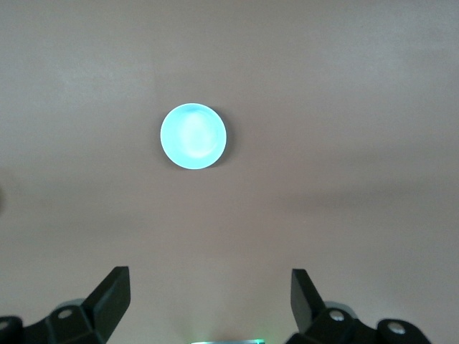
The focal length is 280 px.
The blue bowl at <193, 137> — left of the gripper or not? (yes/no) Yes.
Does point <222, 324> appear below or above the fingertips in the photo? Below.
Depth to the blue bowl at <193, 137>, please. Approx. 54.5 centimetres.
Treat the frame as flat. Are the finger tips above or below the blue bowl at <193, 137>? Below.
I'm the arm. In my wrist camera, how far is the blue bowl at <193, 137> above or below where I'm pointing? Up by 8.5 centimetres.
